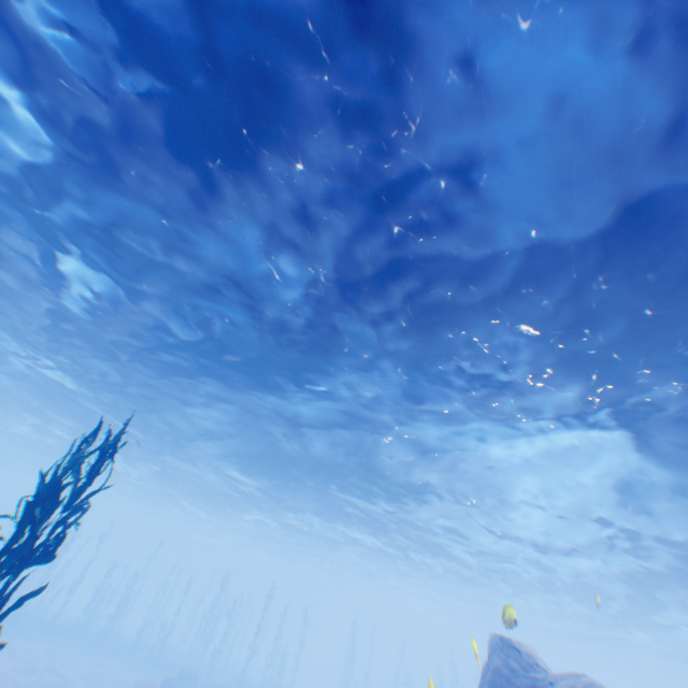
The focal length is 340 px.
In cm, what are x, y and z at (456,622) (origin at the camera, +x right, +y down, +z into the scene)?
(1917, 4759, 5869)

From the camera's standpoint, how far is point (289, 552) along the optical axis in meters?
47.3

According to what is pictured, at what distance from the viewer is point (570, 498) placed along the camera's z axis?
14.8 meters

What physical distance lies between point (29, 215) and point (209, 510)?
3738cm

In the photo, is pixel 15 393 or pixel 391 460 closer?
pixel 391 460

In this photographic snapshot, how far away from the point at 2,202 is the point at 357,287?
10834 millimetres

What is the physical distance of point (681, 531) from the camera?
568 inches

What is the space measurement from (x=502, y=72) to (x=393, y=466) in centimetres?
1554

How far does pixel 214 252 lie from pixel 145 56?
13.7 feet

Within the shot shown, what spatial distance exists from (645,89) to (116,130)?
9.72 m

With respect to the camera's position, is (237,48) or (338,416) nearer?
(237,48)

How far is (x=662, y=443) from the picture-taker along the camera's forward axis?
10570mm

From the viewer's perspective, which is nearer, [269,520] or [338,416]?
[338,416]

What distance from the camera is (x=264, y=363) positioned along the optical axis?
13.1 metres

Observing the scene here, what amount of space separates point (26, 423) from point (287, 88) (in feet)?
126

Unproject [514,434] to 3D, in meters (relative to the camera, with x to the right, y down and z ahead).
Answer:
(6.09, 3.25, 12.29)

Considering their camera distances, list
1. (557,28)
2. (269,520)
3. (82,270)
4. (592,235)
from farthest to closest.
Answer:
(269,520) > (82,270) > (592,235) > (557,28)

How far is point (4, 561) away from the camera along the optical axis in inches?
198

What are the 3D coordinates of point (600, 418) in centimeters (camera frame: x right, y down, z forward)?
(780, 227, 1046)

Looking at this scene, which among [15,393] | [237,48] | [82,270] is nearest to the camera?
[237,48]

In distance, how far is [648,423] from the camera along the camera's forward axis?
33.0 feet

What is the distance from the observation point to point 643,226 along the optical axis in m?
6.26

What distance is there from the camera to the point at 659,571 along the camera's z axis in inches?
719
